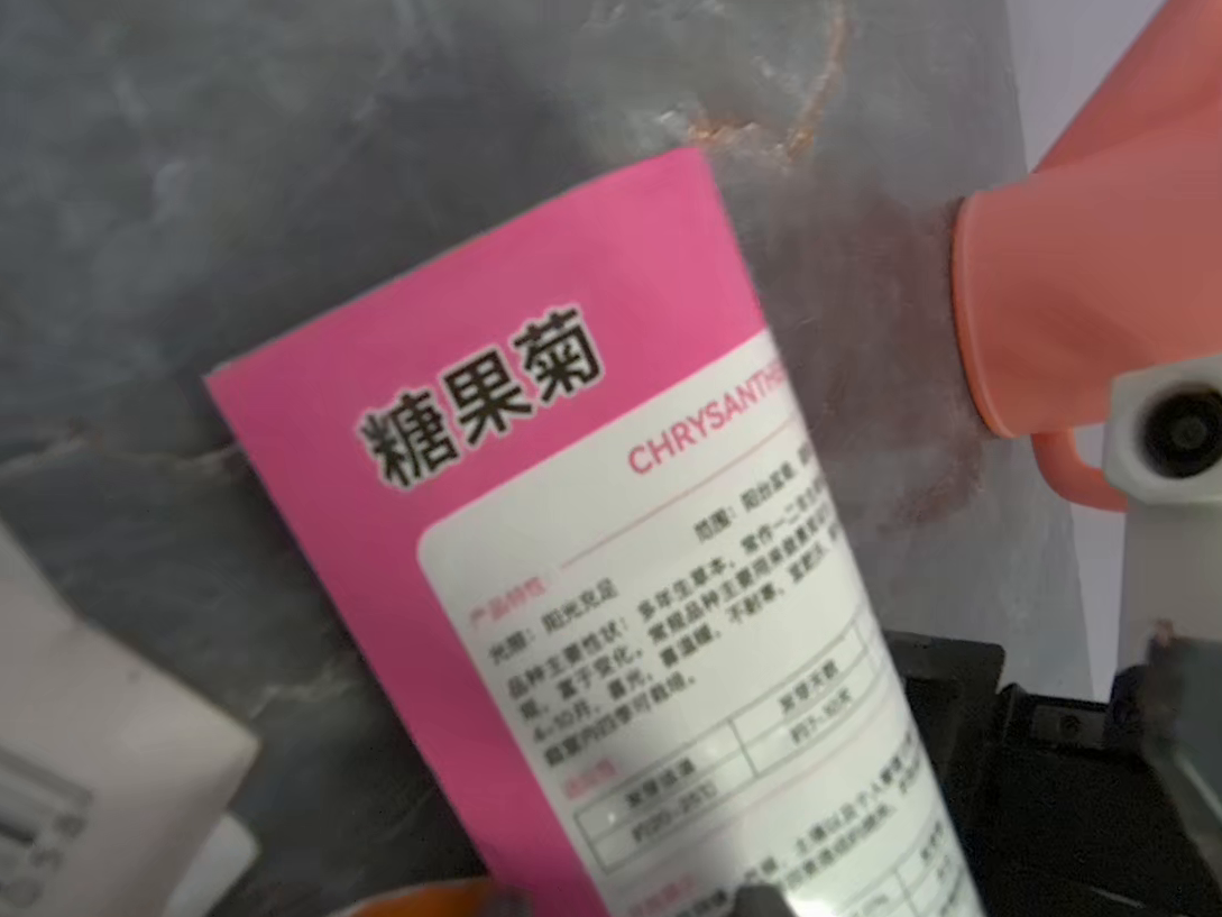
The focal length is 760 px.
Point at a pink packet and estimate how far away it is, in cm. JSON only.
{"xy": [529, 450], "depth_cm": 8.6}
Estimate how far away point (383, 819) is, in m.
0.098
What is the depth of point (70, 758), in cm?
7.3
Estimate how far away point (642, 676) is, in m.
0.091
